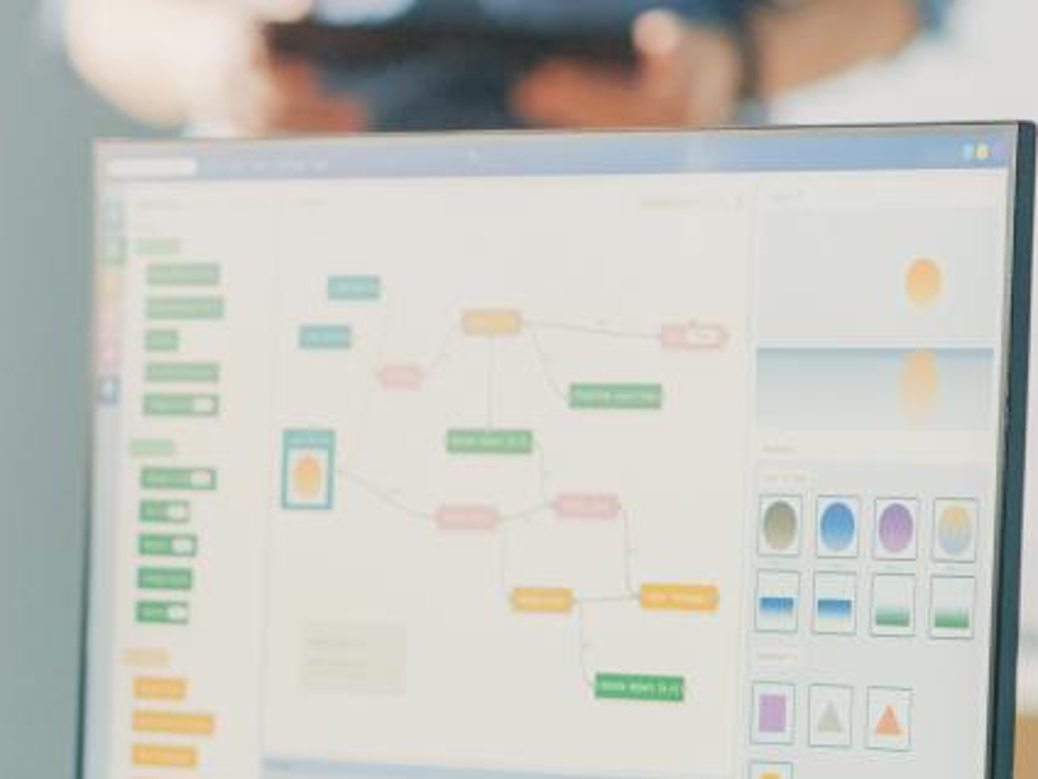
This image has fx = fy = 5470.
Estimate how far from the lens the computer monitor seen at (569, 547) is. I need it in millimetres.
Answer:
2197 mm.
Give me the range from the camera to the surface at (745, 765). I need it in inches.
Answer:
Roughly 85.0 in from the viewpoint.
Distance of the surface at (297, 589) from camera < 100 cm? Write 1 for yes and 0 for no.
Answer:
0
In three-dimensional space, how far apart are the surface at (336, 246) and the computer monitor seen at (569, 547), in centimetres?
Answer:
They're about 16.6 cm apart.
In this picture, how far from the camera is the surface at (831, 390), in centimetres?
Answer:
213.2 cm from the camera.
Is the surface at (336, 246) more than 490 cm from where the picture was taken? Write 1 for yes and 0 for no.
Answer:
0
